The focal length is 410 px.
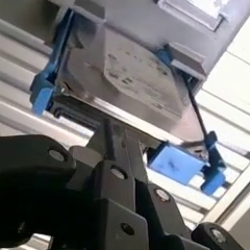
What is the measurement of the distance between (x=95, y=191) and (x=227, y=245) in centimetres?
4.0

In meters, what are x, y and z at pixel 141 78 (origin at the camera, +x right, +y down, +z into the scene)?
(0.010, -0.031, 0.279)

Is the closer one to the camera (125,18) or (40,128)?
(125,18)

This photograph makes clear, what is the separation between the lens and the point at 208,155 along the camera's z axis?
0.806 feet

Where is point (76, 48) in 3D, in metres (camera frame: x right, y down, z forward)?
(-0.031, -0.048, 0.263)

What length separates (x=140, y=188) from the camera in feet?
0.403

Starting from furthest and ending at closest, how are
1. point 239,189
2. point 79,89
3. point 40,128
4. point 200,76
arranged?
point 239,189 → point 40,128 → point 200,76 → point 79,89

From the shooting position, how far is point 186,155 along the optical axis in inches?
8.98

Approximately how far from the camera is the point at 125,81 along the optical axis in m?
0.261

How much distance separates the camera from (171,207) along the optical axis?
0.386 ft

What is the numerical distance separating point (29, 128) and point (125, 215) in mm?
314

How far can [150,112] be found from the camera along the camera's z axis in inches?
9.55

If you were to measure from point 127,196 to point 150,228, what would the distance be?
0.034ft

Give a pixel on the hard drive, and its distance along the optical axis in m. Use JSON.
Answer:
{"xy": [132, 83], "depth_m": 0.264}

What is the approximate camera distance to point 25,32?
0.352 metres

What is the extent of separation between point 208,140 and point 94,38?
0.109 metres

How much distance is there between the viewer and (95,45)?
0.285 meters

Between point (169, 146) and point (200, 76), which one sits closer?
point (169, 146)
